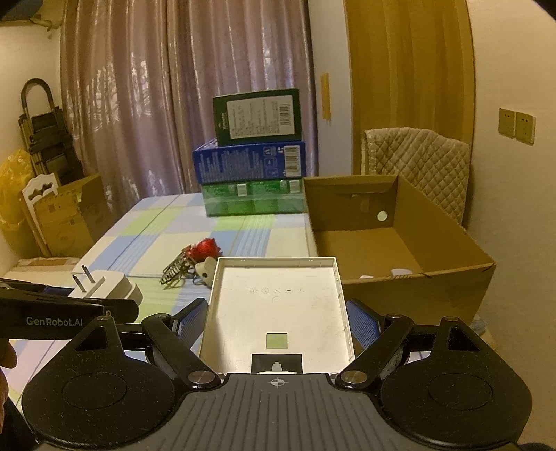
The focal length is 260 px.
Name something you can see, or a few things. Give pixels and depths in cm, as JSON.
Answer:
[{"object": "padded chair", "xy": [417, 156], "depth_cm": 72.8}, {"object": "open cardboard box", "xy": [400, 243], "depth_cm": 51.2}, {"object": "white shallow plastic tray", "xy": [276, 305], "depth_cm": 14.9}]

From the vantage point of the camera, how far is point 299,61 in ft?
4.256

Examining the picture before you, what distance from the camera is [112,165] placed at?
160.7cm

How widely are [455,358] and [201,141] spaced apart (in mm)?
1707

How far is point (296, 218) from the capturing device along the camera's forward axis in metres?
0.656

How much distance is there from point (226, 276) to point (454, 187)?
905mm

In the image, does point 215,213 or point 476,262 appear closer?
point 476,262

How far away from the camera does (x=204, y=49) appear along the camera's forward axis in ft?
4.080

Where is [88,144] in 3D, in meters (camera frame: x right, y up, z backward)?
(-1.466, 0.744, -1.526)

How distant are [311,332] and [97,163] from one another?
2133 mm

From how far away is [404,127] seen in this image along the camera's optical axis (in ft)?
2.403

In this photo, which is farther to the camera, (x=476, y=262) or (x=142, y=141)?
(x=142, y=141)

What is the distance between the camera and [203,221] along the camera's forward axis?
68.2 cm

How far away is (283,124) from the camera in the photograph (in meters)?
0.559

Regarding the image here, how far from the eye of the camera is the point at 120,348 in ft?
0.201

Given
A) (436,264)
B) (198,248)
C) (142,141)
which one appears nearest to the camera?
(436,264)

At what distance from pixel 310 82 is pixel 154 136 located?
1073 mm

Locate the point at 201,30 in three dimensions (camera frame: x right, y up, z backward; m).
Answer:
(-0.472, 1.302, -1.164)
